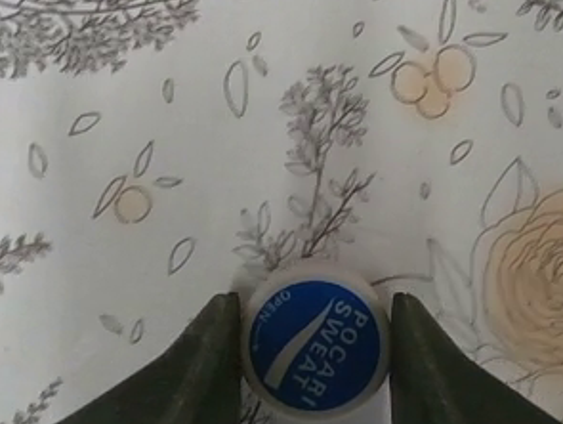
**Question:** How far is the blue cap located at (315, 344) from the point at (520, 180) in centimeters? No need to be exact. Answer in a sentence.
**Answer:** I'd say 6 centimeters.

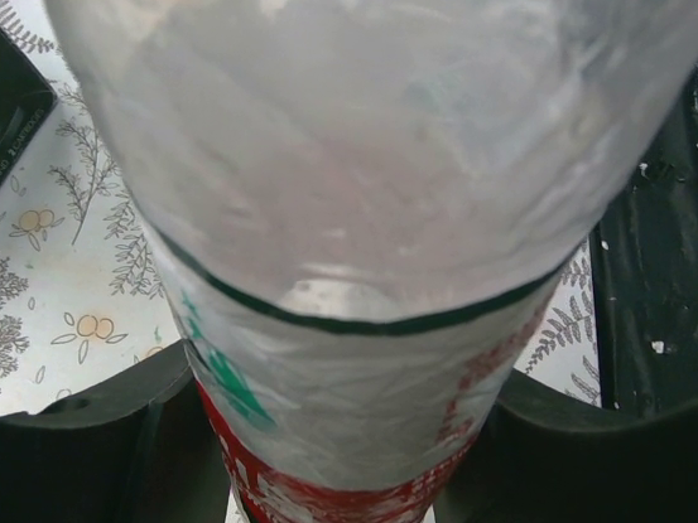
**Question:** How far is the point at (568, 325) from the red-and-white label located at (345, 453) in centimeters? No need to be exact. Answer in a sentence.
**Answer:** I'd say 19 centimeters.

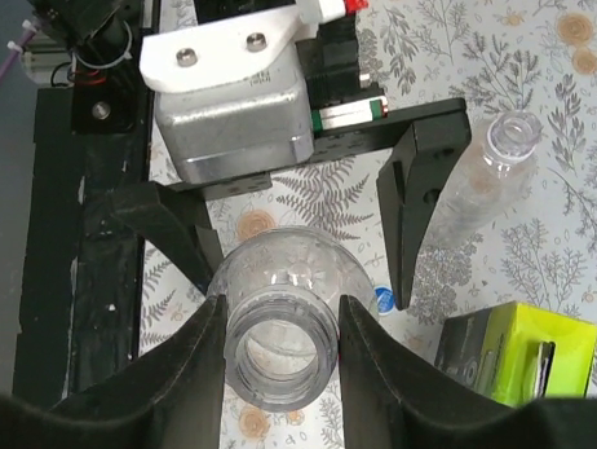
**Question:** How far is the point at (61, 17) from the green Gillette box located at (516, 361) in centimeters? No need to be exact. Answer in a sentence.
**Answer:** I'd say 45 centimeters.

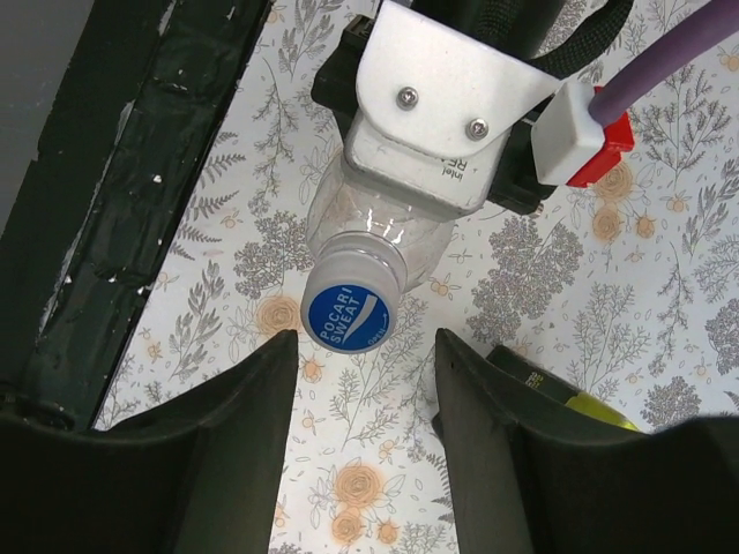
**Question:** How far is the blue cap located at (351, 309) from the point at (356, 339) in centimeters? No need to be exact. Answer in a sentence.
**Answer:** I'd say 1 centimeter.

